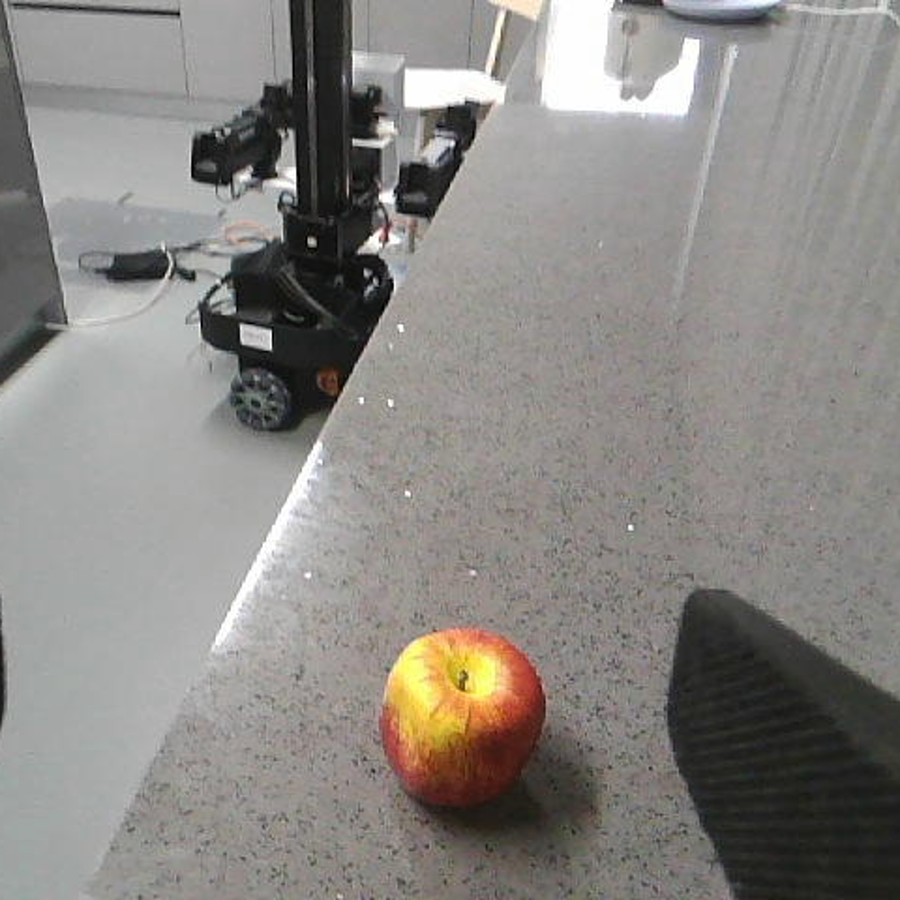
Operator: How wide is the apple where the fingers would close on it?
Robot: ~7.2 cm
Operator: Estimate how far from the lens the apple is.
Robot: ~39.0 cm
